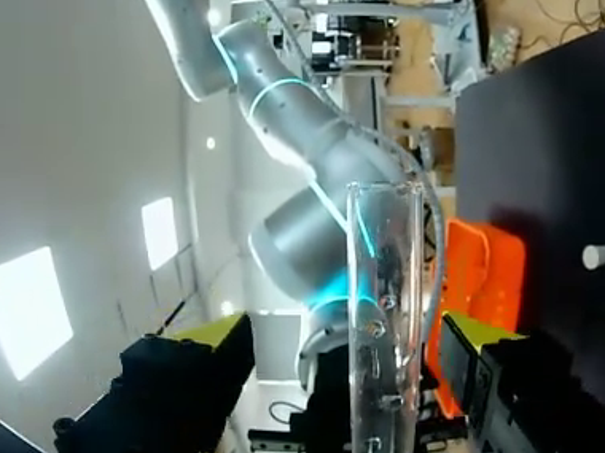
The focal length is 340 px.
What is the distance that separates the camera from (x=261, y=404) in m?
5.726

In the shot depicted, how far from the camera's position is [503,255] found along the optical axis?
1.201 feet

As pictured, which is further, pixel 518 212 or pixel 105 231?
pixel 105 231

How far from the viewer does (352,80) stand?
4.603 m

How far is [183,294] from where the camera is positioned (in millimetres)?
3582

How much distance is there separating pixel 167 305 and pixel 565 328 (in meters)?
3.406

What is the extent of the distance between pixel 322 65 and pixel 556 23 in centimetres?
418.1

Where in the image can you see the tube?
[386, 320]

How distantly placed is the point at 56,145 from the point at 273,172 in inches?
144.27

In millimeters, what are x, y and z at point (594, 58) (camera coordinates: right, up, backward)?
(272, 154, -198)

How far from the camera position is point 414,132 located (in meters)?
2.751

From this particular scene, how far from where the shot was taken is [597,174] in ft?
0.744

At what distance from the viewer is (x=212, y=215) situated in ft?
14.679

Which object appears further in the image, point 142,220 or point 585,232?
point 142,220

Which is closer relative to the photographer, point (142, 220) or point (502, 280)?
point (502, 280)

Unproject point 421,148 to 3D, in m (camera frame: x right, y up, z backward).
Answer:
(0.833, 0.544, -2.237)

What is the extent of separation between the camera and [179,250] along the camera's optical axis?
140.01 inches

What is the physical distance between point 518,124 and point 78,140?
2.392m
